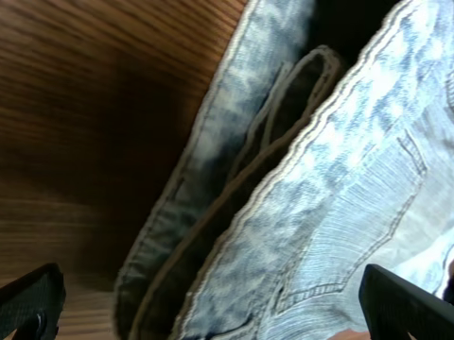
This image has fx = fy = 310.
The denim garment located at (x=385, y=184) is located 158 millimetres from the end effector's fingertips.
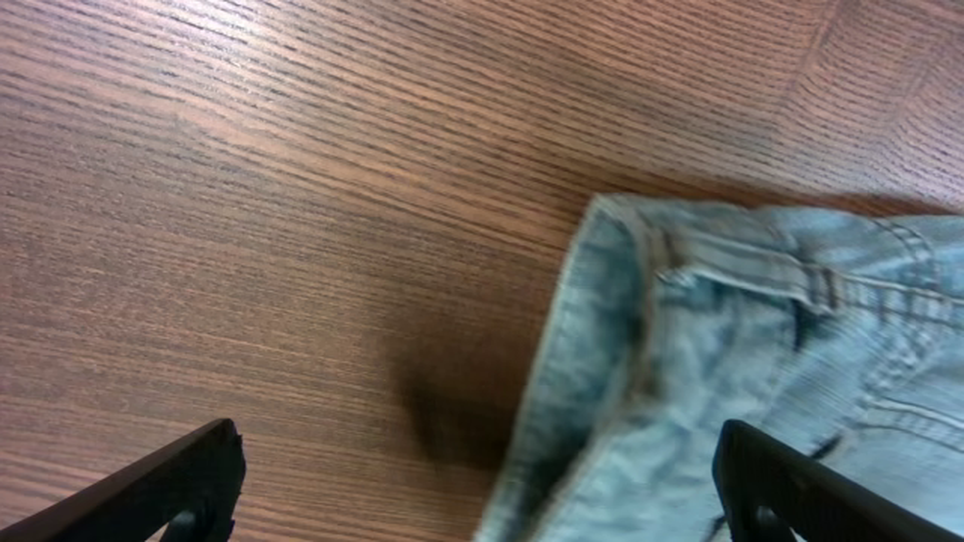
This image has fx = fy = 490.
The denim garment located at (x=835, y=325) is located 127 millimetres from the end effector's fingertips.
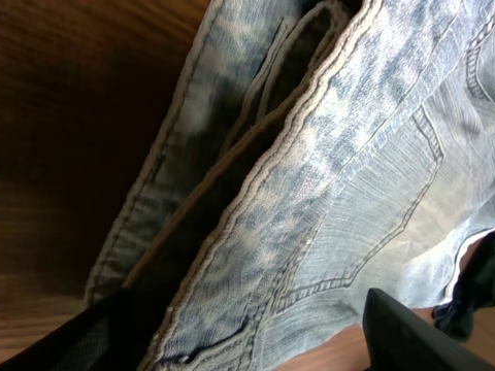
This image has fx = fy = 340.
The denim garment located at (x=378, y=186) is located 135 millimetres from the end effector's fingertips.
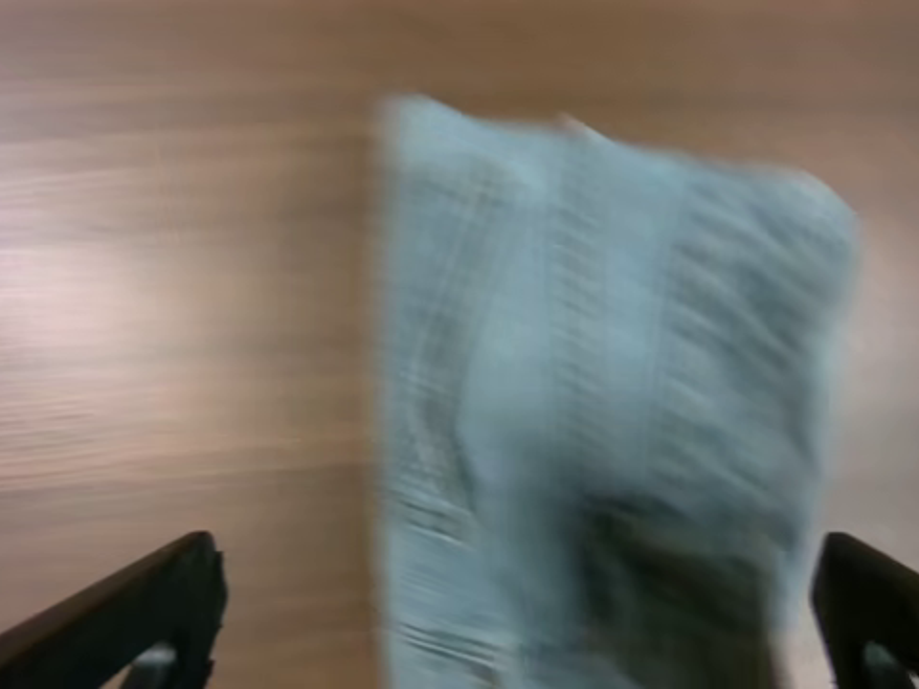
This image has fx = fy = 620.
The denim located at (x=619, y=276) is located 216 millimetres from the end effector's fingertips.
